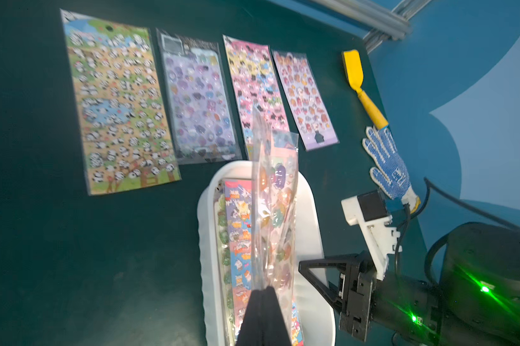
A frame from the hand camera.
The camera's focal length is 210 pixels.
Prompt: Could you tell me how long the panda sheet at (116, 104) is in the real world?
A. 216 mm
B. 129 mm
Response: A

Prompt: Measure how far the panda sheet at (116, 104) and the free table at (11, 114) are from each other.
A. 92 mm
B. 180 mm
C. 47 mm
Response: A

